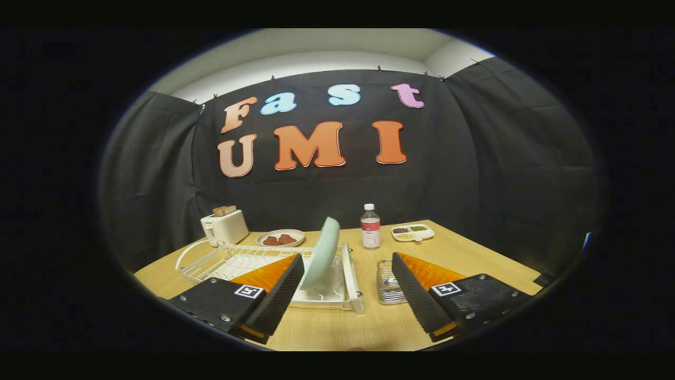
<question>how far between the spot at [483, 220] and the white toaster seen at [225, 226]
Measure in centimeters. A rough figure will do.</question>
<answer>Approximately 129 cm.</answer>
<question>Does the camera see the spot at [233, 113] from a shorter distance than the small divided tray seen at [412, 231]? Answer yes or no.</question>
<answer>No</answer>
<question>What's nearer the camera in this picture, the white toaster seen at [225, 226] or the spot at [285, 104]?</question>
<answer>The closer one is the white toaster seen at [225, 226].</answer>
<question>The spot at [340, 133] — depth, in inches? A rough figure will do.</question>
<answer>I'd estimate 31 in.</answer>
